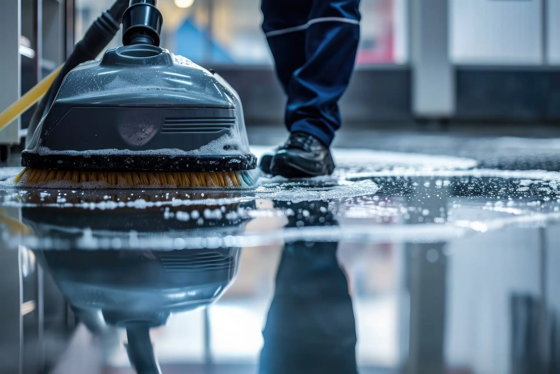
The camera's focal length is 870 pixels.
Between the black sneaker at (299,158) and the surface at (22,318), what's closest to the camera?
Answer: the surface at (22,318)
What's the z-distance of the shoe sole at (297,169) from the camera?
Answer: around 1.9 m
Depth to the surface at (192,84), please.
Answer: around 1.7 m
